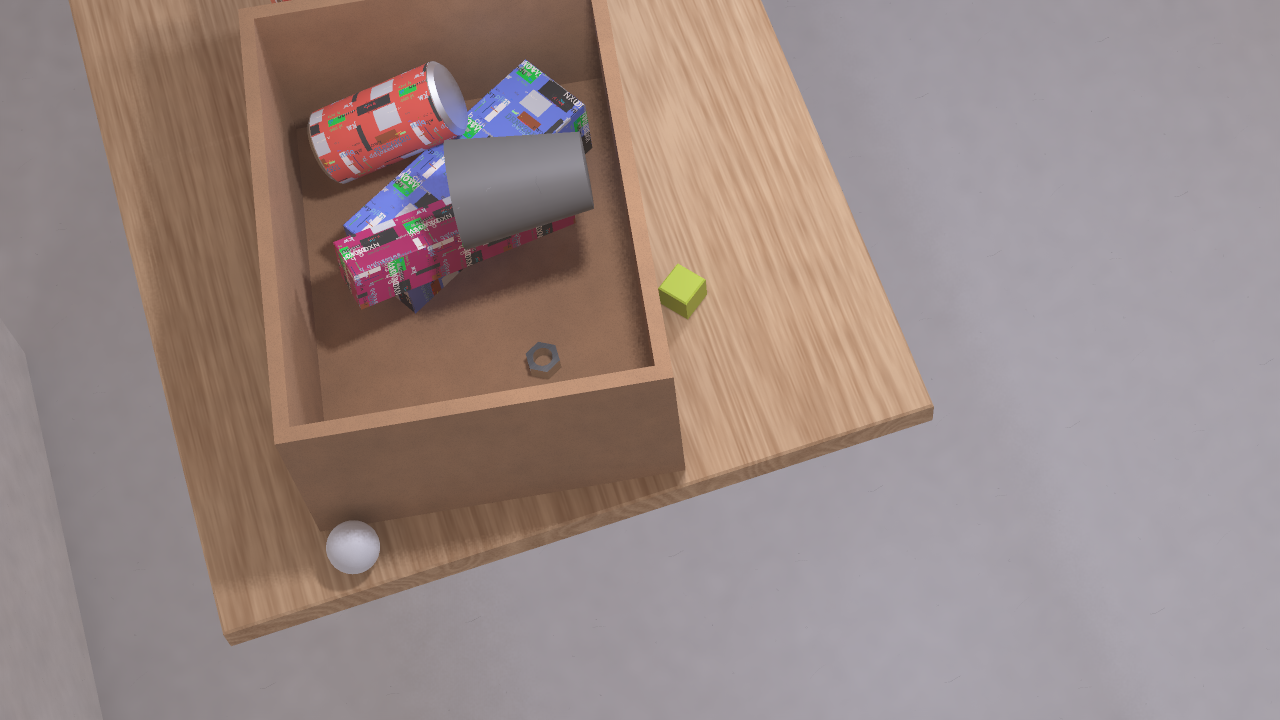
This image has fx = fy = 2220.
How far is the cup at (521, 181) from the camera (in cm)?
171.3
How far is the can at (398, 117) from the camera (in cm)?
184.3
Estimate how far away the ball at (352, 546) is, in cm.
171.7
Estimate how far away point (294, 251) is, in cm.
183.4
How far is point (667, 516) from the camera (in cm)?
278.7
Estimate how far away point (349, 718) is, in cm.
269.7
